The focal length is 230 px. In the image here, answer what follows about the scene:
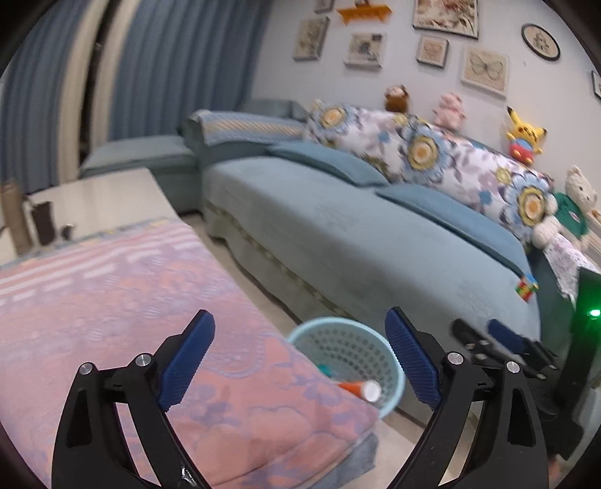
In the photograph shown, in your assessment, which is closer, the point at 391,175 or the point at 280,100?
the point at 391,175

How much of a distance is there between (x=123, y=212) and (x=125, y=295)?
36.0 cm

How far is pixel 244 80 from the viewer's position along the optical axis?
199.2 cm

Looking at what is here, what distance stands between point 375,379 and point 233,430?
1.426 ft

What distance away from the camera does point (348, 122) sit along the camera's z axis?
3.630 feet

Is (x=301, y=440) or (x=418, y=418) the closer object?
(x=301, y=440)

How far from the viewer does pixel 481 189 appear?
2.332 ft

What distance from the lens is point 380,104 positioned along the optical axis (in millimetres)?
1232

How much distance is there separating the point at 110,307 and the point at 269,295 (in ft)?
2.314

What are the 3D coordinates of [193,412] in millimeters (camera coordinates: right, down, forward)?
(-110, 168, 175)

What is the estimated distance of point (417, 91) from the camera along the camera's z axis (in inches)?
40.57

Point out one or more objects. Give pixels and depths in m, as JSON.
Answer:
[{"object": "pink patterned cloth", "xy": [112, 301], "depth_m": 0.260}, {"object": "light blue perforated trash basket", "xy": [393, 395], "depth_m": 0.375}, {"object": "white cap", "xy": [372, 391], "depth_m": 0.438}, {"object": "long blue-green sofa", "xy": [376, 233], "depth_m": 0.603}]

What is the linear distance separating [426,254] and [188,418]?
601mm

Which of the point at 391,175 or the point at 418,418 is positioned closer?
the point at 418,418

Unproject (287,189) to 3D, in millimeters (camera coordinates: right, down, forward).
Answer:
(-44, -211, 797)

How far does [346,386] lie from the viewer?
1.557 ft

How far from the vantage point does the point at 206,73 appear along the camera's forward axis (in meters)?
1.685

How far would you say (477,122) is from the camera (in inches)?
32.76
